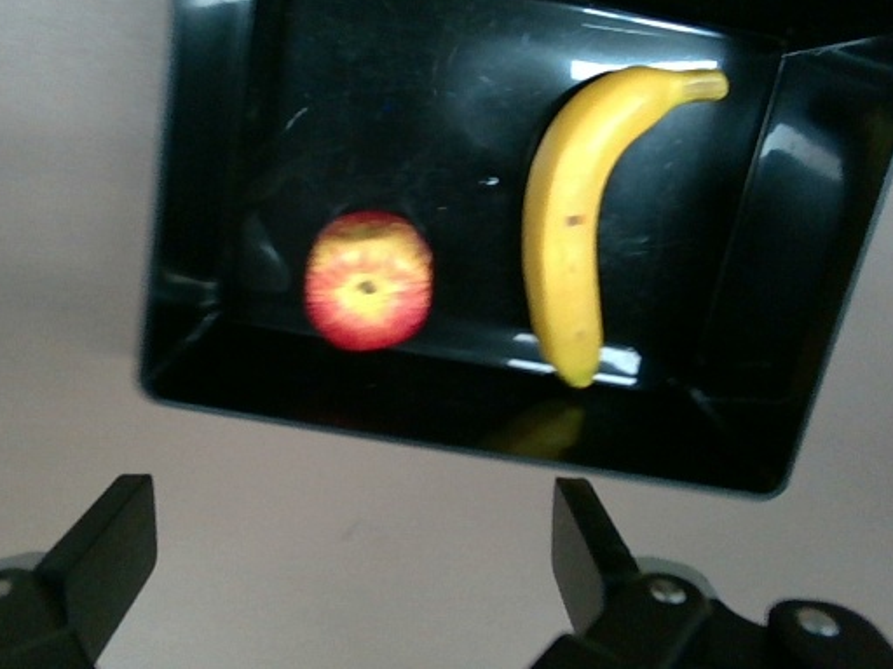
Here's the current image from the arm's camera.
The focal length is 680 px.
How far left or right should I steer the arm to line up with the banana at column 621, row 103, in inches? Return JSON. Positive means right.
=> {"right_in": 4.9}
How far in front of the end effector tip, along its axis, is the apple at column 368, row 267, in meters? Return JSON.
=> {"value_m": 0.176}
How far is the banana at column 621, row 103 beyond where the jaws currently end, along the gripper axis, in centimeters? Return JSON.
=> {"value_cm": 19.2}
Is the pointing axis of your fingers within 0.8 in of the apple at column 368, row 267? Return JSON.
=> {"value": false}
